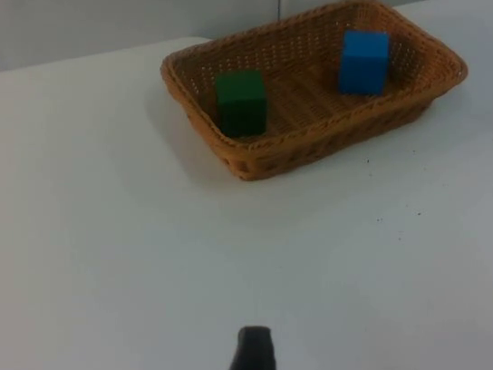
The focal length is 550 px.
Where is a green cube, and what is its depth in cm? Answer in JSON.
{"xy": [241, 102], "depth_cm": 56.7}
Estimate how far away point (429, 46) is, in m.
0.619
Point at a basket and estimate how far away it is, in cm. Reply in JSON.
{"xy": [325, 138], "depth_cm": 55.1}
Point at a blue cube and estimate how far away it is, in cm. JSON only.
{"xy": [363, 63], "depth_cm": 61.4}
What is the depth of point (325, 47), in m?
0.693
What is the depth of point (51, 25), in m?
0.703
